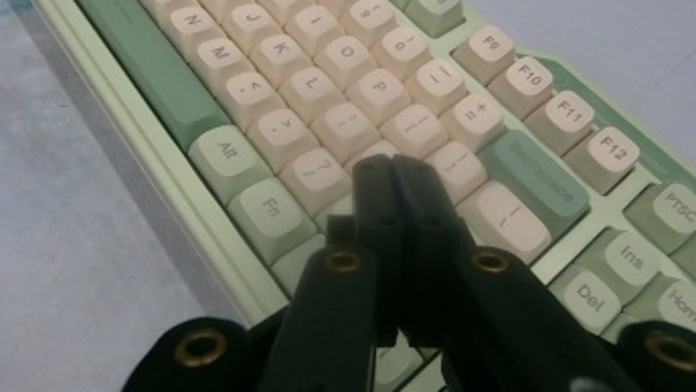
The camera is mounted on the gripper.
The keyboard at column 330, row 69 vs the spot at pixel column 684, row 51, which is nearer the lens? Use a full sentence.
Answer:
Depth-wise, of the keyboard at column 330, row 69 and the spot at pixel column 684, row 51, the nearer is the keyboard at column 330, row 69.
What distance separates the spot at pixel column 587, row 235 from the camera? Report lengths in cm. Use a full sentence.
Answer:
Relative to the camera, the spot at pixel column 587, row 235 sits at a depth of 14.0 cm.
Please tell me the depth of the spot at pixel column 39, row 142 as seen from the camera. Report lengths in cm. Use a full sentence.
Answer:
In camera coordinates, the spot at pixel column 39, row 142 has a depth of 15.8 cm.
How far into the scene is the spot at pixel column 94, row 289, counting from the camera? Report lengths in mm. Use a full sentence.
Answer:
The spot at pixel column 94, row 289 has a depth from the camera of 137 mm.
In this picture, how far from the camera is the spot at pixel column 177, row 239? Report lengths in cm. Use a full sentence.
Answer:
Looking through the camera, the spot at pixel column 177, row 239 is about 14.9 cm away.
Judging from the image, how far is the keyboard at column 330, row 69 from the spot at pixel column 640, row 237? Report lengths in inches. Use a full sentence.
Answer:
The straight-line distance between the keyboard at column 330, row 69 and the spot at pixel column 640, row 237 is 4.5 in.
